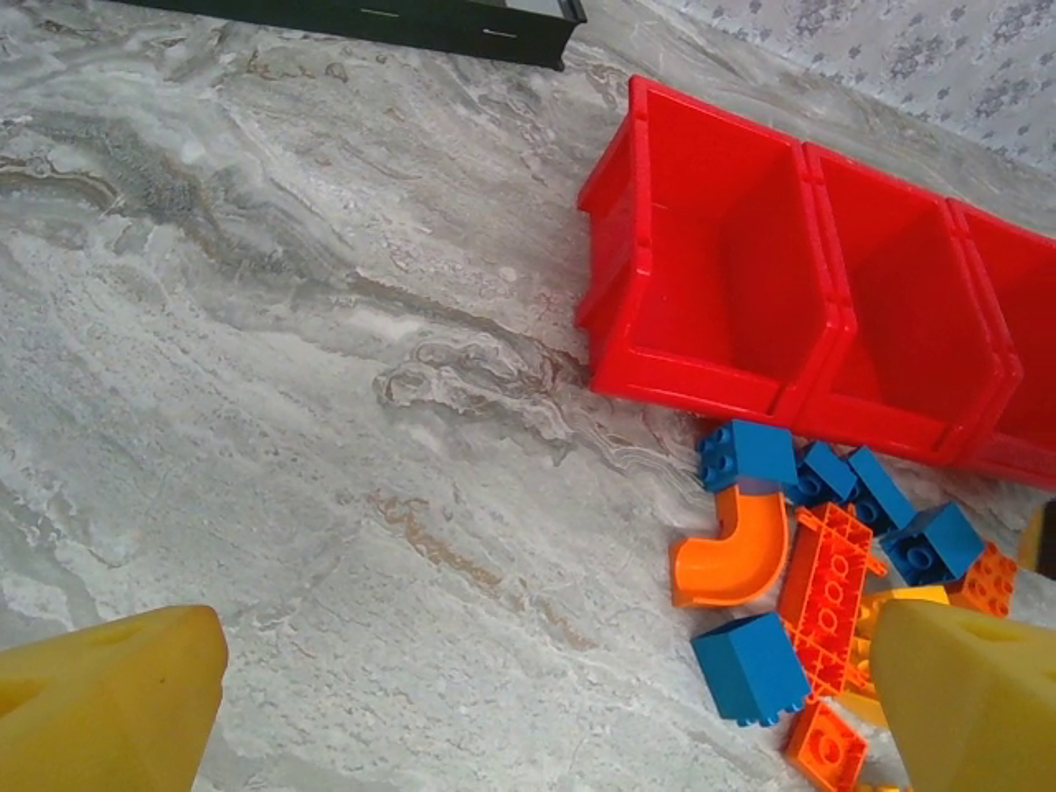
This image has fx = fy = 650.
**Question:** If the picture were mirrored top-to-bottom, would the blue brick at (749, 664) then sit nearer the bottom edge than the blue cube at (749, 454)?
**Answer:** No

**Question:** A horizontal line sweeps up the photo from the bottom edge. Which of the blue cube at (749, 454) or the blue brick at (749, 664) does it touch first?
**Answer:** The blue brick

